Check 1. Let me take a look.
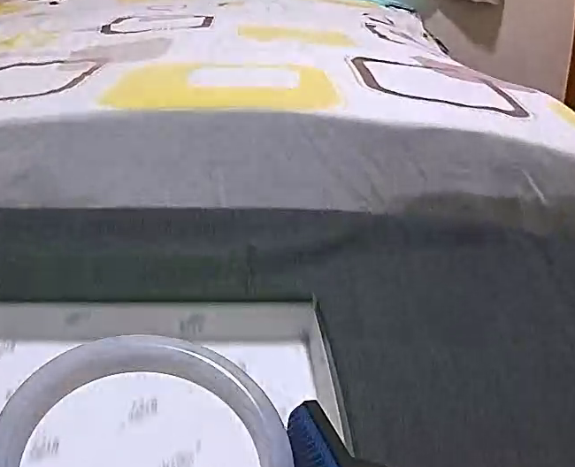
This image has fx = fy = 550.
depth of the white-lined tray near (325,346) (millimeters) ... 296
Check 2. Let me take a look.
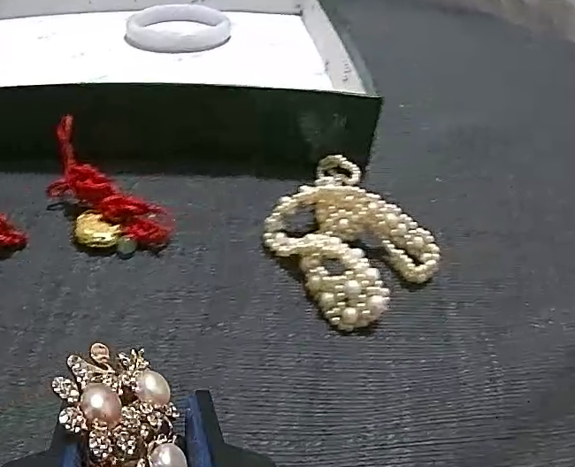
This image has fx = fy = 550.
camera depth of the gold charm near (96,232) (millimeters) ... 172
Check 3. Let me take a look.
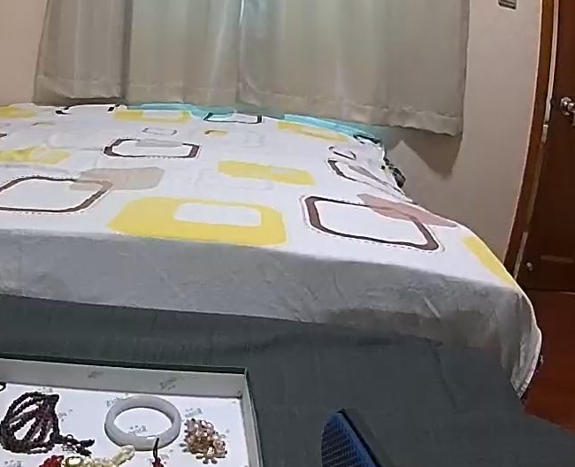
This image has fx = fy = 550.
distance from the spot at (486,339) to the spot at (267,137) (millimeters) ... 1071
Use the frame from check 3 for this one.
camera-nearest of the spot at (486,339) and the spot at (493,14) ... spot at (486,339)
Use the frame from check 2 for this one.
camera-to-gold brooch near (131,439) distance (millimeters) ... 101
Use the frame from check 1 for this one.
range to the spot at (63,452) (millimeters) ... 245
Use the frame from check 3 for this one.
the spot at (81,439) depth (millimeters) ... 421
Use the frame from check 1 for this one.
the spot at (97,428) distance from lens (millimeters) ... 262
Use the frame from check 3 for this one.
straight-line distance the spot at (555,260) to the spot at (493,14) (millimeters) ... 1091
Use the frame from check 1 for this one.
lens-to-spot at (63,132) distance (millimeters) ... 502
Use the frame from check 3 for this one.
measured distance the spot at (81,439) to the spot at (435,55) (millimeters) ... 1928
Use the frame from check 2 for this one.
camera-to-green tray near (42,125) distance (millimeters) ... 199
